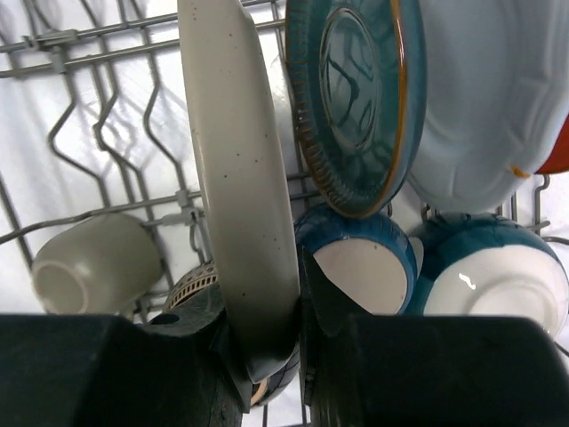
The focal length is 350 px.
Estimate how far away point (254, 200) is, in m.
0.075
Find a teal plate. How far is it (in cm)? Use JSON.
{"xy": [356, 97], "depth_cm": 17.1}
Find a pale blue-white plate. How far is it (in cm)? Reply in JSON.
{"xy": [480, 97], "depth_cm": 15.6}
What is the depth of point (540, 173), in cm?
19.6
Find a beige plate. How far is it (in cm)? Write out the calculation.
Pixel: (236, 177)
Edge pixels: (201, 192), (286, 177)
Size in the image = √((286 − 201)² + (192 − 177)²) = 86 px
Physical size ≈ 1.9 cm
Depth = focal length × physical size ÷ size in the image = 350 × 1.9 ÷ 86 = 7.7 cm
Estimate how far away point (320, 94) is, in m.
0.216
